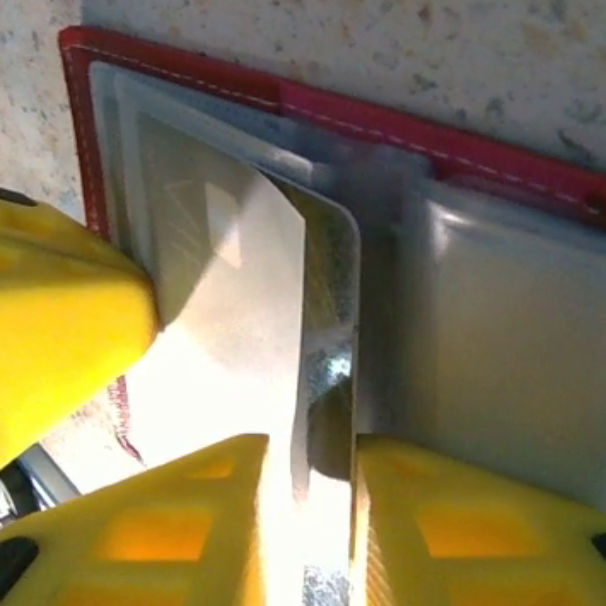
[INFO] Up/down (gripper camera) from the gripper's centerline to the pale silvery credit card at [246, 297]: Up
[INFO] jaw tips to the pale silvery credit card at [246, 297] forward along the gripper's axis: 19 mm
